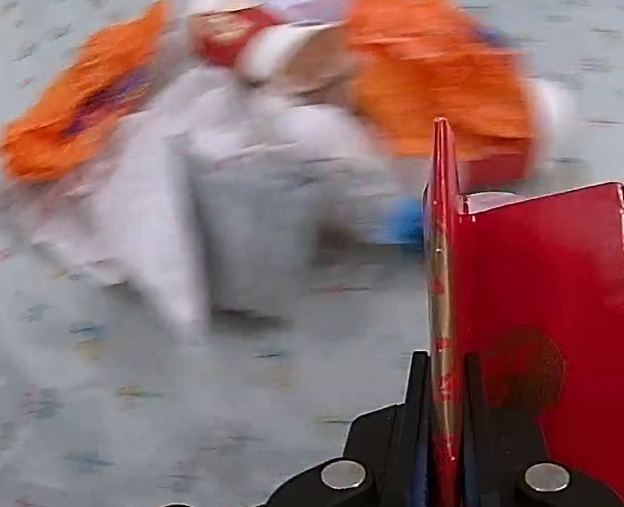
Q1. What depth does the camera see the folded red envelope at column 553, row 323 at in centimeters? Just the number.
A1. 11.1

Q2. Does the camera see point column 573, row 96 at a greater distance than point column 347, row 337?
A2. Yes

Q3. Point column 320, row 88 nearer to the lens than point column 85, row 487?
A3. No

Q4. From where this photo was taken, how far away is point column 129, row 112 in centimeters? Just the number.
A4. 29.7

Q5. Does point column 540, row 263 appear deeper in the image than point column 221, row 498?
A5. No

